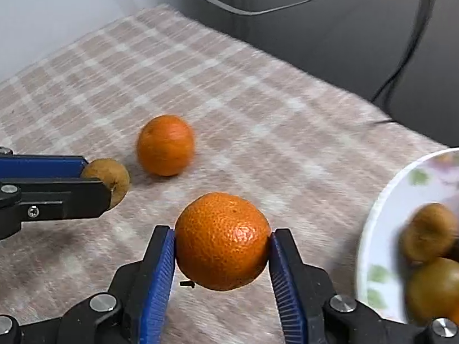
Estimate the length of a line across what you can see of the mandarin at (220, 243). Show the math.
Real size ≈ 3.5 cm
Edge pixels: (213, 290), (228, 193)
Size in the image = √((228 − 213)² + (290 − 193)²) = 98 px
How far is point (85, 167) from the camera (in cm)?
16.4
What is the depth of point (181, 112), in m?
0.268
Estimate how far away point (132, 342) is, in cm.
6.9
